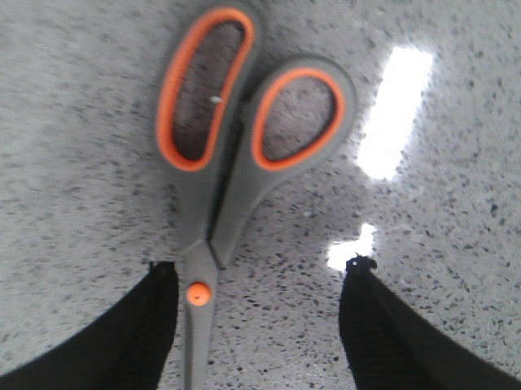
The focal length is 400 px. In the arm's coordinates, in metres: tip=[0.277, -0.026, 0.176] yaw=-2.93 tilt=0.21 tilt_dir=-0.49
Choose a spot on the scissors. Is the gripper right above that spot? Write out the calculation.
Scissors: at (214, 211)
Spot straight below the gripper: (279, 224)
Error right in the picture ≈ -0.027 m
Error up in the picture ≈ 0.007 m
Picture right, in the arm's axes = (cos(yaw), sin(yaw)) = (cos(-2.93), sin(-2.93)) = (-0.978, -0.210)
Picture up, in the arm's axes = (-sin(yaw), cos(yaw)) = (0.210, -0.978)
Move = error right * picture right + error up * picture up = -0.027 * (-0.978, -0.210) + 0.007 * (0.210, -0.978) = (0.028, -0.001) m
New position = tip + move = (0.277, -0.026) + (0.028, -0.001) = (0.305, -0.027) m
Distance to move = sqrt(0.028^2 + (-0.001)^2) = 0.028 m
Lined up (within 0.02 m)? 0.028 >= 0.02, so no
